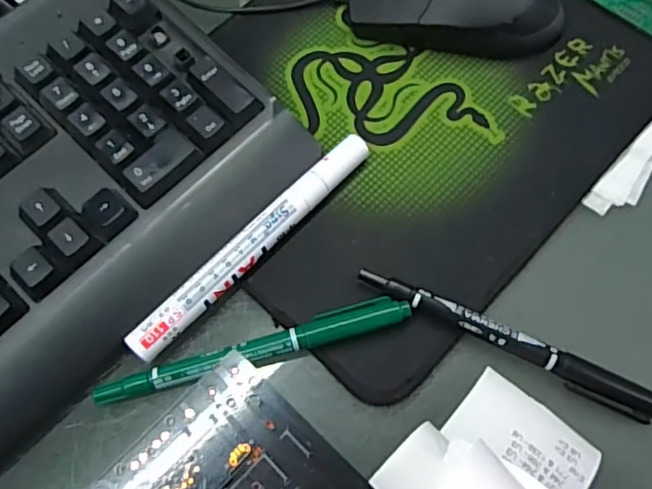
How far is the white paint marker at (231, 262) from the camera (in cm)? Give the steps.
Opposite edges: (134, 353), (364, 140)
True size parallel to the image plane ≈ 14.5 cm
Size in the image = √((364 - 134)² + (353 - 140)²) = 313 px
Focal length ≈ 590 px
Distance = focal length × true size / size in the image = 590 × 14.5 / 313 = 27.3 cm
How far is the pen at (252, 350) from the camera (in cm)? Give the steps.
Opposite edges: (94, 402), (408, 304)
True size parallel to the image plane ≈ 14.3 cm
Size in the image = √((408 - 94)² + (402 - 304)²) = 329 px
Distance = focal length × true size / size in the image = 590 × 14.3 / 329 = 25.6 cm
